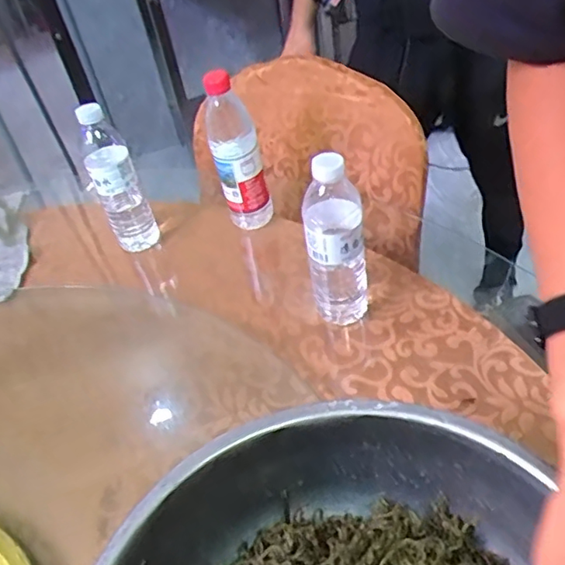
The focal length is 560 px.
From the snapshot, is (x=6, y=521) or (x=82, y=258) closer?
(x=6, y=521)

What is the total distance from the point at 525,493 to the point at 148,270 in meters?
0.626

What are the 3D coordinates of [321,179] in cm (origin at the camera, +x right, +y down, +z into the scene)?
(3.8, -10.0, 54.5)

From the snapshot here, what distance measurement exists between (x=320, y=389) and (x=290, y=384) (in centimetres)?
3.5

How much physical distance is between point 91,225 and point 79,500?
503 millimetres

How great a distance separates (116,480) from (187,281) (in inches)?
11.40

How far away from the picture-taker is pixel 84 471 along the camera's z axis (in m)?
0.596

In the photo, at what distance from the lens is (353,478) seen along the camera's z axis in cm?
46.1

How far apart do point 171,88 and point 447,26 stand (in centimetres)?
192.1

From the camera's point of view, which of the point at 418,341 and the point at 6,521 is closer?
the point at 6,521

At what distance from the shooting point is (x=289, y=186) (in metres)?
0.939

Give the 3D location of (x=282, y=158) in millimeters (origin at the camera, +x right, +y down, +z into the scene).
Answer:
(-1, -197, 896)

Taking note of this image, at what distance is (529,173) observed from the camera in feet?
1.135

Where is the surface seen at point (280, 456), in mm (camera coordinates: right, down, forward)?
(-2, 136, 440)

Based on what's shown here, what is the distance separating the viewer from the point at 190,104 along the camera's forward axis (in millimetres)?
2307

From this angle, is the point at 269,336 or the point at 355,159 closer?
the point at 269,336

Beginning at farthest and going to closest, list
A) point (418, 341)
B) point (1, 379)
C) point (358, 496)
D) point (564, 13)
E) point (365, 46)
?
point (365, 46) → point (1, 379) → point (418, 341) → point (358, 496) → point (564, 13)

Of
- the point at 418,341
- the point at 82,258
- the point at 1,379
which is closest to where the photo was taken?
the point at 418,341

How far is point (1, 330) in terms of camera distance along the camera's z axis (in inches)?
29.68

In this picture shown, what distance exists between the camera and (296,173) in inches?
36.48

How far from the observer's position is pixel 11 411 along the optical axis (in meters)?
0.681

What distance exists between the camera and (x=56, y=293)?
76.9 cm

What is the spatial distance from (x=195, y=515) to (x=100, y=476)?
0.705 feet
